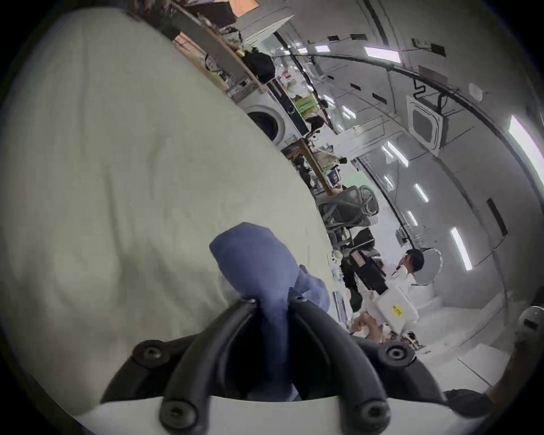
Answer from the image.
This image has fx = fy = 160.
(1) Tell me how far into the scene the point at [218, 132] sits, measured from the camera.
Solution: Roughly 38.2 centimeters from the viewpoint.
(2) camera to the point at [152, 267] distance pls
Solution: It's about 13.6 centimeters away.
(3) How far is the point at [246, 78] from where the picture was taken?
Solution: Roughly 82.9 centimeters.
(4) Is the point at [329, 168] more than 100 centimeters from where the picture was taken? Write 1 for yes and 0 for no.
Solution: 1
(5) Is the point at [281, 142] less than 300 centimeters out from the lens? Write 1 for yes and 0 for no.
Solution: 1
